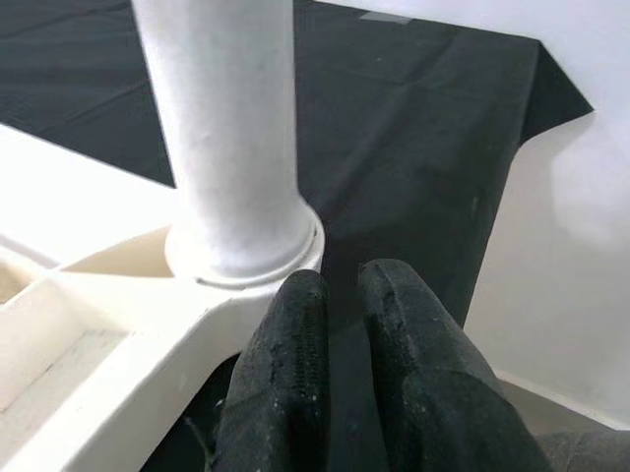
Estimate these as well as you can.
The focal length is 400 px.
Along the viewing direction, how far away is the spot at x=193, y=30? 116mm
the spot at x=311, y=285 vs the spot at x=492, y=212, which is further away The spot at x=492, y=212
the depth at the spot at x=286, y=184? 159mm
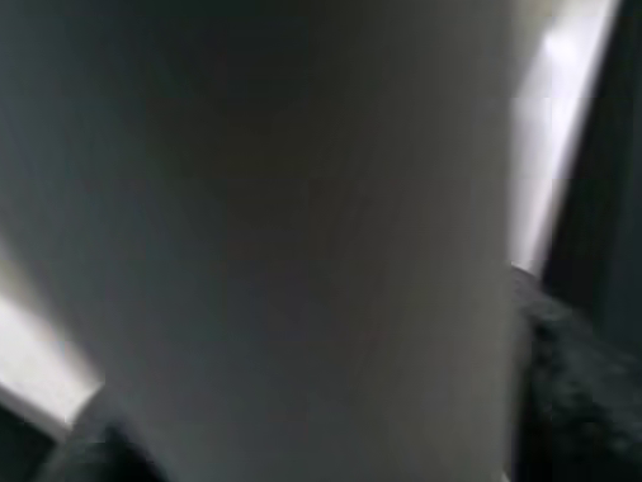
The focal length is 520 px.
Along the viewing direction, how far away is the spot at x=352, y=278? 48mm
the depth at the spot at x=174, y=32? 42mm
